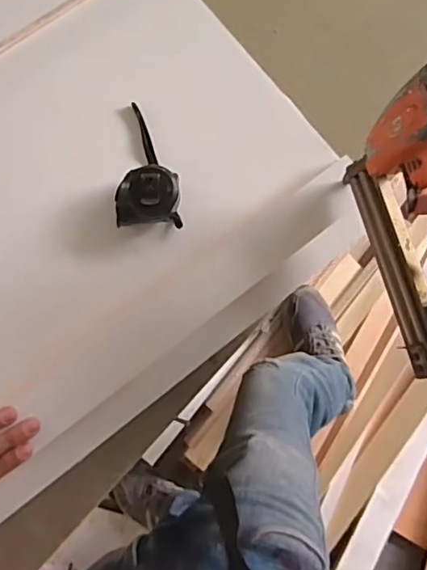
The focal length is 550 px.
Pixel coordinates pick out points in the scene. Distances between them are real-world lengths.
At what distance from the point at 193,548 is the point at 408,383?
0.834 m

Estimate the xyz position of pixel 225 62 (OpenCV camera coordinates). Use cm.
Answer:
(1.3, -25.8, 60.8)

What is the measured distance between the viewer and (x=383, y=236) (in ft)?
1.751

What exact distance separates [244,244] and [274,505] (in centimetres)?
26.0

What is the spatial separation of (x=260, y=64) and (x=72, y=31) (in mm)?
225

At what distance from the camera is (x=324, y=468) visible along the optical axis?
1291 millimetres

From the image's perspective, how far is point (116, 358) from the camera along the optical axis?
570 mm

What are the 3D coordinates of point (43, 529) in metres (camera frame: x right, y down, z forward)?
(-0.168, 0.232, 0.571)

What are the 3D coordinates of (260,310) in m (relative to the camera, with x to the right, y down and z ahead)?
(0.046, 0.022, 0.591)

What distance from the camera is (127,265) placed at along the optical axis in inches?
23.35

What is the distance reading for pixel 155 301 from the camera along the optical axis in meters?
0.577

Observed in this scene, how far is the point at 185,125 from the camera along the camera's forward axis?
0.599 meters

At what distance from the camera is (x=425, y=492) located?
51.33 inches

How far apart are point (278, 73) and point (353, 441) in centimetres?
90.2

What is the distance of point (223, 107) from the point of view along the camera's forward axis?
23.69 inches

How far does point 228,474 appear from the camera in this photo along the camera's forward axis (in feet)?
2.050
